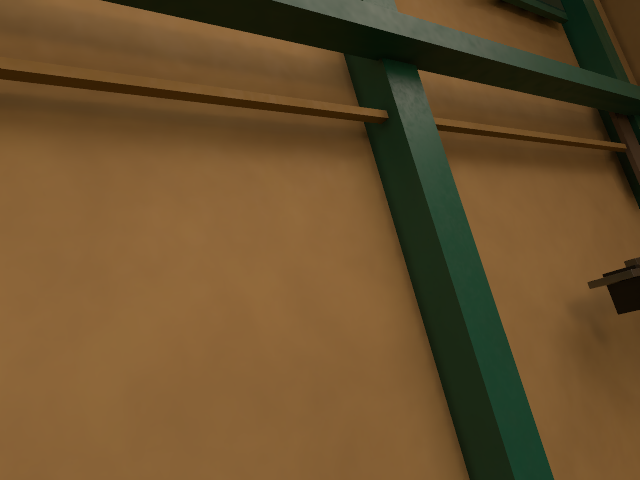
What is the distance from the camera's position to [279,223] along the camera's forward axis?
5.026 ft

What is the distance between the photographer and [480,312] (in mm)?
1649

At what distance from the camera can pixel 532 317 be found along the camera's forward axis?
2.092 m

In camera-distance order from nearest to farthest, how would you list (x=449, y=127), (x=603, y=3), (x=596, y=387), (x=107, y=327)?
(x=107, y=327), (x=449, y=127), (x=596, y=387), (x=603, y=3)

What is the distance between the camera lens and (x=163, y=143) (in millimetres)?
1403

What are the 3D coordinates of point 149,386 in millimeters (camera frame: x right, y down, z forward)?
(-389, 334, 1167)

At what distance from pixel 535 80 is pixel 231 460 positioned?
2037mm

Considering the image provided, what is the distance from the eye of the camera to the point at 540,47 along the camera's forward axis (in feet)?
10.088

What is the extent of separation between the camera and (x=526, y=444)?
1.559 meters

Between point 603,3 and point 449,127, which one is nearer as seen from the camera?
point 449,127

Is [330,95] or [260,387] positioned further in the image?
[330,95]

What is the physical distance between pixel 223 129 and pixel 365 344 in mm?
779

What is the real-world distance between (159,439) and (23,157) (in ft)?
2.352

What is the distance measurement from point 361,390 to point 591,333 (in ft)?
4.488

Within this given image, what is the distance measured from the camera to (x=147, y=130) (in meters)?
1.388

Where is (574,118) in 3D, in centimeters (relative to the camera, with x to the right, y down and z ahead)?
(149.4, -71.3, 300.1)

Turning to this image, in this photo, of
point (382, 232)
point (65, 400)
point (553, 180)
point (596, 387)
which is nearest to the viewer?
point (65, 400)

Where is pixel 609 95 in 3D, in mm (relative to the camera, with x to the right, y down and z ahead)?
(1531, -764, 2704)

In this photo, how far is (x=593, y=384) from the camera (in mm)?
2175

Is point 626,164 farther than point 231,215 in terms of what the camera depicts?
Yes

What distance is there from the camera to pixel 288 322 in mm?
1432

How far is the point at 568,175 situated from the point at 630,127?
75.3 centimetres

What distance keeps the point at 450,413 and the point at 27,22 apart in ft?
5.422
